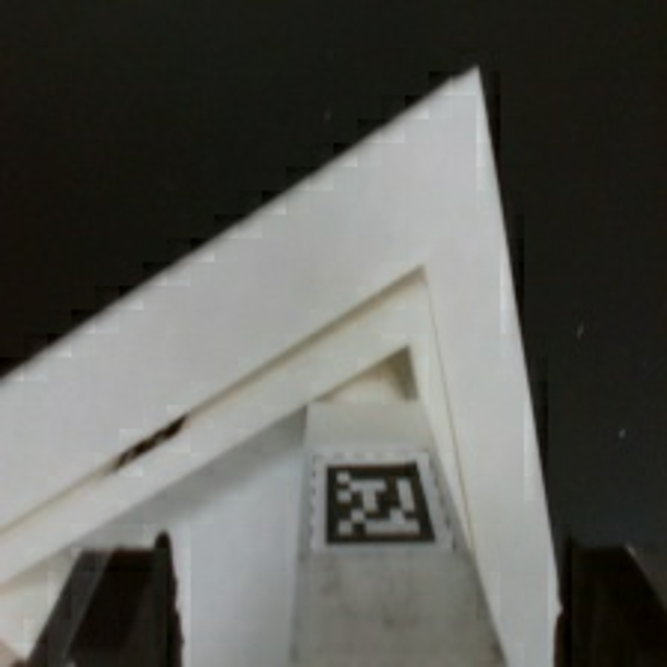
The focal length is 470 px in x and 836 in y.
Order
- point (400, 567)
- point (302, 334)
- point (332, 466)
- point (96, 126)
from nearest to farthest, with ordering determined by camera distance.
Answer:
point (400, 567), point (332, 466), point (302, 334), point (96, 126)

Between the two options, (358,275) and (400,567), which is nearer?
(400,567)

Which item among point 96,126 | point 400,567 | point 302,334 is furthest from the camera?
point 96,126

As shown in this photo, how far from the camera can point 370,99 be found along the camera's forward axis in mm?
143

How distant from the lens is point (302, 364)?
0.411 ft

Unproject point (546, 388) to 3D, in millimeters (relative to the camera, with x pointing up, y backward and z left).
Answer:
(-11, -155, -68)

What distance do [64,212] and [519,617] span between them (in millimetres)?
153

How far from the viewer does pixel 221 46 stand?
141 millimetres

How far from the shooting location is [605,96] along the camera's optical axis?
14.2 cm

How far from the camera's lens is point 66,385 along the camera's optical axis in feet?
0.41

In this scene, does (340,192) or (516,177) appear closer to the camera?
(340,192)

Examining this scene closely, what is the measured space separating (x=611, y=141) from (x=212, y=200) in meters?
0.12

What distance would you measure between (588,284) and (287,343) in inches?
3.82

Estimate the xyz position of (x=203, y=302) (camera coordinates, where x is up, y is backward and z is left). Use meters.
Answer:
(0.004, -0.123, 0.035)

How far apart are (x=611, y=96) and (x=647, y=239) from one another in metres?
0.03

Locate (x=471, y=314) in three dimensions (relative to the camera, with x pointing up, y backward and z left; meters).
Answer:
(0.002, -0.123, -0.035)

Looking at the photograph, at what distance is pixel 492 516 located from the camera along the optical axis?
13.0 cm

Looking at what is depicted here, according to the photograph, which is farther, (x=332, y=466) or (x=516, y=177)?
(x=516, y=177)

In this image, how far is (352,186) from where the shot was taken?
119 millimetres

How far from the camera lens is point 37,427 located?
0.418 ft

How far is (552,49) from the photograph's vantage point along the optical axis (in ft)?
0.46

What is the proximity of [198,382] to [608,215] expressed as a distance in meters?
0.13
